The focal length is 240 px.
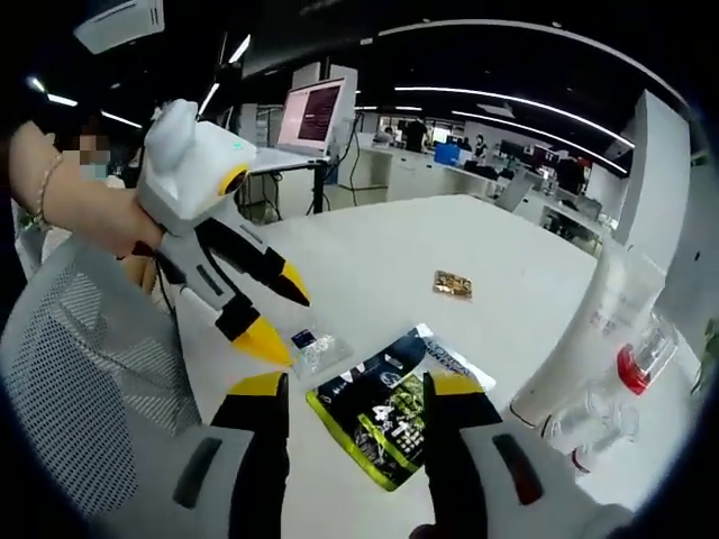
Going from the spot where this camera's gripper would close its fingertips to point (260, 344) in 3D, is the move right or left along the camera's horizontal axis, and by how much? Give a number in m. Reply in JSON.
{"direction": "left", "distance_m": 0.080}

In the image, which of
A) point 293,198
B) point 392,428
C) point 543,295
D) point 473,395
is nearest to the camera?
point 473,395

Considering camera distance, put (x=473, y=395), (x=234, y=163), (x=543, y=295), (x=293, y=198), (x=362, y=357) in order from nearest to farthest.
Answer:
(x=473, y=395), (x=234, y=163), (x=362, y=357), (x=543, y=295), (x=293, y=198)

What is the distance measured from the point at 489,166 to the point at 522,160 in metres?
2.999

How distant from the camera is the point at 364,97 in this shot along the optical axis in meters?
4.434

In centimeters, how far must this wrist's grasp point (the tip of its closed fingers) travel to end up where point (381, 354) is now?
11.3

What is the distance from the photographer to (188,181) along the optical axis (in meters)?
0.107

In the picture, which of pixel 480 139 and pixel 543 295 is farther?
pixel 480 139

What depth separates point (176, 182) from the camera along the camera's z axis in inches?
4.11

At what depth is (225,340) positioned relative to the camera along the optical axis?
0.754 ft

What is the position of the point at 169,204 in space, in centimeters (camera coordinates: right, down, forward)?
(-11.3, -4.0, 10.7)

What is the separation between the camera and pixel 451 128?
465.7 centimetres

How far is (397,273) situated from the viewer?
0.381m

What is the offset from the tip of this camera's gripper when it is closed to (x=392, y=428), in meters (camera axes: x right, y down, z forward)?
(0.019, 0.077, 0.038)

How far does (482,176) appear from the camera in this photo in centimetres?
209.5

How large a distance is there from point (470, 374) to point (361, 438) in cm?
13.2

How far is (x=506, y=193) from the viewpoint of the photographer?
175.2 centimetres

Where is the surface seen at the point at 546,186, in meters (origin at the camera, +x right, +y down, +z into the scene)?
(2.912, -1.281, 2.600)

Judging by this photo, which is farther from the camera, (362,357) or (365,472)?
(362,357)

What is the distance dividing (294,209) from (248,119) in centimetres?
381.9

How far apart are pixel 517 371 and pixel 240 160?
0.336 m

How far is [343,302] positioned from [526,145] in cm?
586.4

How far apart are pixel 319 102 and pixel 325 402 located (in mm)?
712

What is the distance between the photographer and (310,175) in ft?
6.721

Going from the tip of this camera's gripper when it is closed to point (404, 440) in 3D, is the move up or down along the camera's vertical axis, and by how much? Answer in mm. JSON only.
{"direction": "down", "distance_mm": 84}

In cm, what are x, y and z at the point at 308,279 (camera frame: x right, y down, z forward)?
(-7.1, 1.3, 34.6)

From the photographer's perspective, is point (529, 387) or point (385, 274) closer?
point (529, 387)
